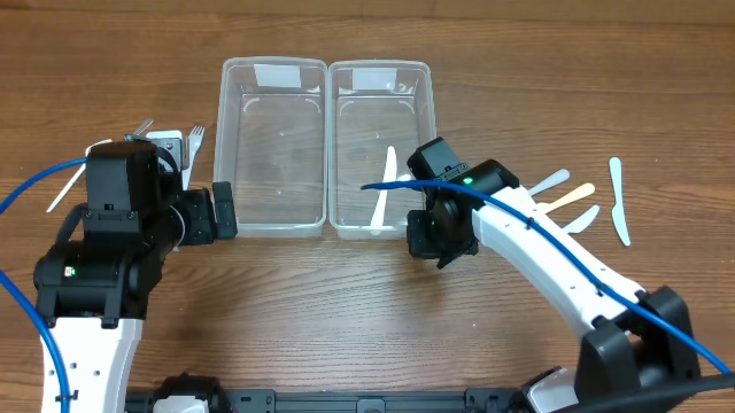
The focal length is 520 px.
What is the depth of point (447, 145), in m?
0.662
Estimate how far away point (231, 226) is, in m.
0.616
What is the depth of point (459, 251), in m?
0.749
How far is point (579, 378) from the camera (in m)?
0.479
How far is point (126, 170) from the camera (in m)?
0.453
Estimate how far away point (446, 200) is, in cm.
59.2
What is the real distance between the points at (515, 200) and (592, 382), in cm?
19.2
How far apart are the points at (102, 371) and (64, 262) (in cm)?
9.2
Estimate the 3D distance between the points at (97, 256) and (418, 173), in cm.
39.5
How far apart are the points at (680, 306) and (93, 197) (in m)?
0.509
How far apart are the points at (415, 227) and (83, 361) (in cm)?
46.0
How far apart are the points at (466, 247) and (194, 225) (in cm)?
37.6
